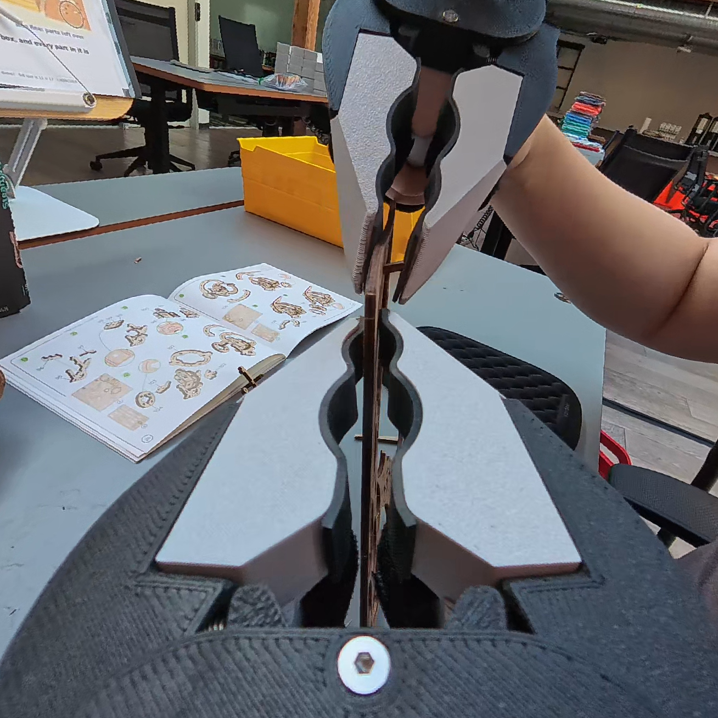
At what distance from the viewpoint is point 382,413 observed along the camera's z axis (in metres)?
0.354

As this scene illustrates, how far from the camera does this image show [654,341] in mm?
369

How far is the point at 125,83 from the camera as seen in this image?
501 mm

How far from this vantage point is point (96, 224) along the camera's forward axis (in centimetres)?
54.2

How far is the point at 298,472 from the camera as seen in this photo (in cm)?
8.0

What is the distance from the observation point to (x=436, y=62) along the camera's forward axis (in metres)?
0.183

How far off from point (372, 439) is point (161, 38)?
3.896 metres

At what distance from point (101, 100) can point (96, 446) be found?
402 millimetres

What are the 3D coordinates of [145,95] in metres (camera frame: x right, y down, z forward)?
(-1.395, -1.742, 2.970)

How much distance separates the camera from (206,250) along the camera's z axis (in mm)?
556

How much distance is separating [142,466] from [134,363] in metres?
0.096

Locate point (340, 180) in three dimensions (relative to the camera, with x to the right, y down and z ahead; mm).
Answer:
(-6, -64, 156)

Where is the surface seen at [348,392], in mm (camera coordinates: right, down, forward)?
(-2, 7, 103)

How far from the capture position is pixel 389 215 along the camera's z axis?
21.8 centimetres

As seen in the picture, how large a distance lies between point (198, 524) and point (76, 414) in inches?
10.80

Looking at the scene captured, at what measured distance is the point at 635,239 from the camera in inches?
12.49
